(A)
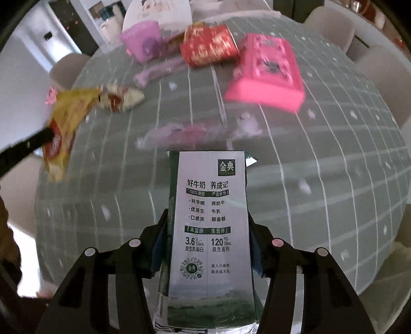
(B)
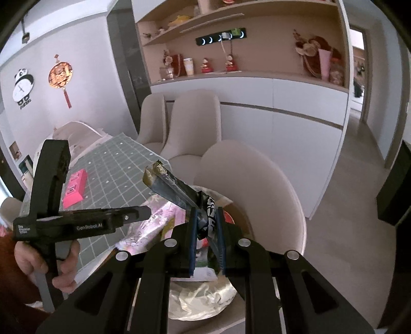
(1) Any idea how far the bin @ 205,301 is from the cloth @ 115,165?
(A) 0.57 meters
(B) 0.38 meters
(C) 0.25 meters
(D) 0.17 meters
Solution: A
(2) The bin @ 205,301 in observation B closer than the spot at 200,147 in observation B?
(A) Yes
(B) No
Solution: A
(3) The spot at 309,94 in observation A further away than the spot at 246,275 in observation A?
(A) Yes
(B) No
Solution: A
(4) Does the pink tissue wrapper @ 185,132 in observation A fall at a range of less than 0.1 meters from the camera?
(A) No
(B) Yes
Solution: A
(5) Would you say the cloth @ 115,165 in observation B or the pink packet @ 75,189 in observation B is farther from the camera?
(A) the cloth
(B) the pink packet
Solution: A
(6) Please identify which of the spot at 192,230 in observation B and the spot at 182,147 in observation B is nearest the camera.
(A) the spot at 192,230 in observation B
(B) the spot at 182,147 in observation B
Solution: A
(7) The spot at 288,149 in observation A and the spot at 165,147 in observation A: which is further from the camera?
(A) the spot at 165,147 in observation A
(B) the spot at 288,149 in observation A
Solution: A
